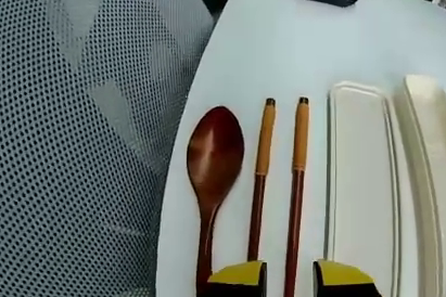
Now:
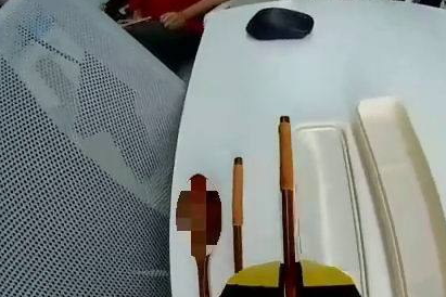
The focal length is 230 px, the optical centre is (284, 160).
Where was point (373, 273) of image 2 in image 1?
[405, 250]
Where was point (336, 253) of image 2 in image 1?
[367, 227]
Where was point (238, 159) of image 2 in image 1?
[270, 100]
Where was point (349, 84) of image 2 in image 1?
[391, 58]
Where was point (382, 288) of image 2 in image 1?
[411, 269]
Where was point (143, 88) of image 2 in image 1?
[172, 9]
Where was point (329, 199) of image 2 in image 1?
[368, 165]
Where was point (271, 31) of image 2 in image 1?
out of view
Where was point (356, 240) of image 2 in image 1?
[392, 214]
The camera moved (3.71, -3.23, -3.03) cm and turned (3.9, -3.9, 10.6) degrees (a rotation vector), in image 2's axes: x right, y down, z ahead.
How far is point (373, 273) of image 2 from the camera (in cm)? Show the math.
Match in image 1: (405, 250)
Lens distortion: too large to triangulate
Estimated depth ≈ 16.1 cm
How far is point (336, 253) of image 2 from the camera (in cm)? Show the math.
Match in image 1: (367, 227)
Lens distortion: too large to triangulate
Estimated depth ≈ 17.2 cm
